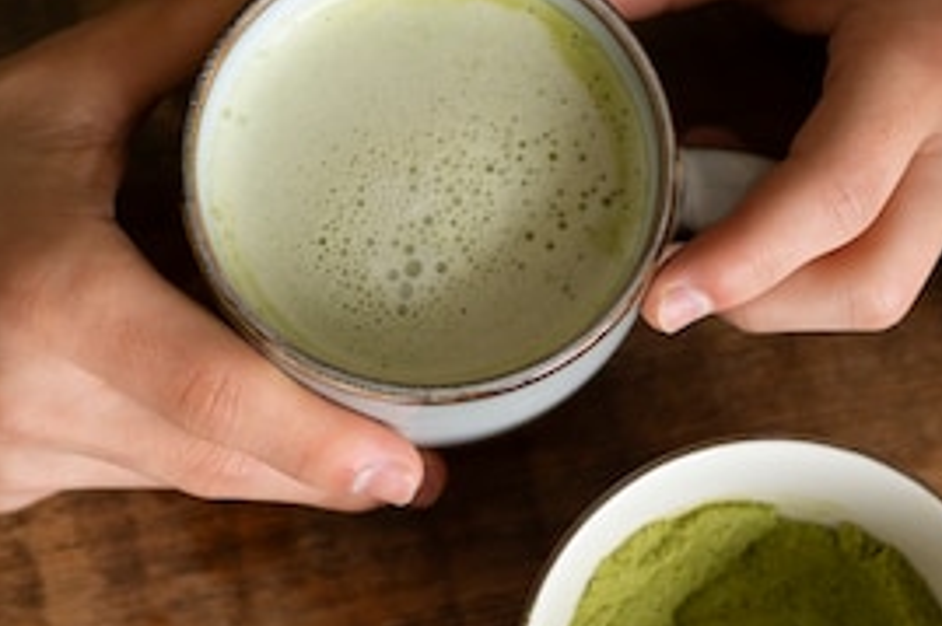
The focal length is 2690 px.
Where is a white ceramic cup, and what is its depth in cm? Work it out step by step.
Position in the image: (439, 180)
Opposite edges: (194, 96), (663, 250)
Size in the image = √((663 - 194)² + (250 - 96)²) = 494 px
True size ≈ 8.8 cm
Depth = focal length × true size / size in the image = 2690 × 8.8 / 494 = 47.9 cm
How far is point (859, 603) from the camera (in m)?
0.498
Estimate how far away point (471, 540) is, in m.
0.526
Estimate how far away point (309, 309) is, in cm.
47.5
